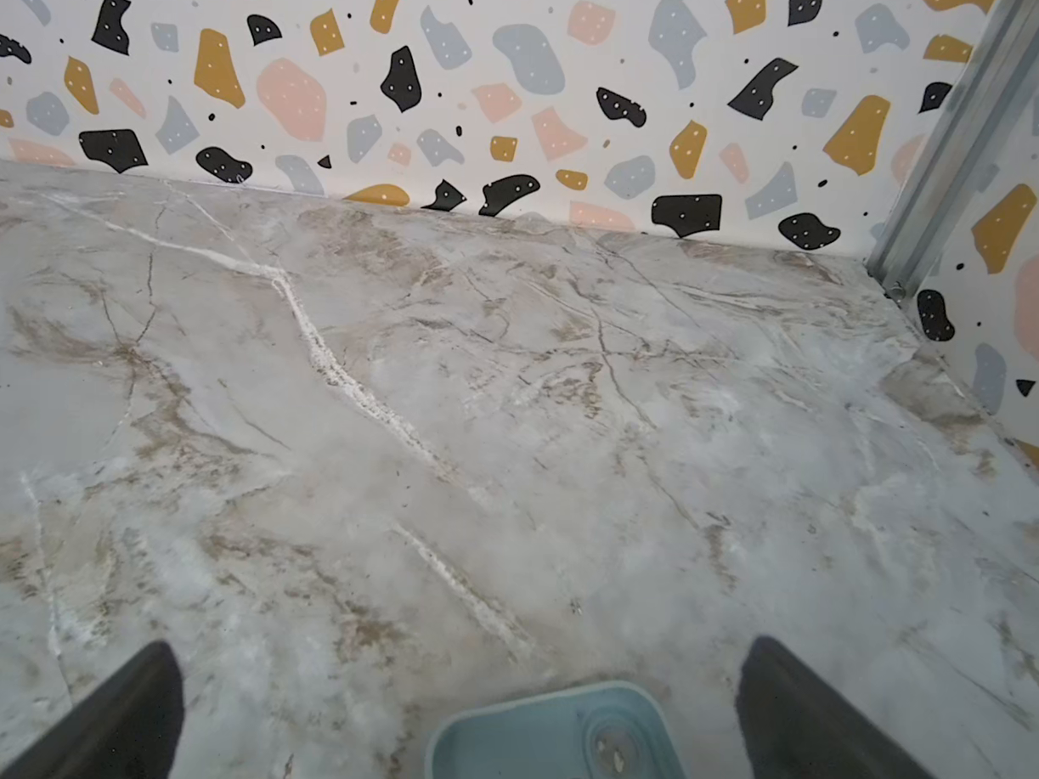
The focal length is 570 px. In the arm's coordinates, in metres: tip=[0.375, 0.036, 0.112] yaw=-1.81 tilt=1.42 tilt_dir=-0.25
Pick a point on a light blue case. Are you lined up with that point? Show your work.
Light blue case: pixel (551, 774)
Spot straight below the gripper: below the image
Offset right in the image: about 0.032 m
Offset up in the image: about 0.019 m
Image right, in the arm's axes = (cos(yaw), sin(yaw)) = (cos(-1.81), sin(-1.81)) = (-0.237, -0.972)
Image up, in the arm's axes = (-sin(yaw), cos(yaw)) = (0.972, -0.237)
Move = offset right * image right + offset up * image up = 0.032 * (-0.237, -0.972) + 0.019 * (0.972, -0.237) = (0.011, -0.036) m
Target = tip + move = (0.375, 0.036) + (0.011, -0.036) = (0.386, 0.000) m
Distance to move = sqrt(0.011^2 + (-0.036)^2) = 0.038 m
Lined up (within 0.02 m)? 0.038 >= 0.02, so no
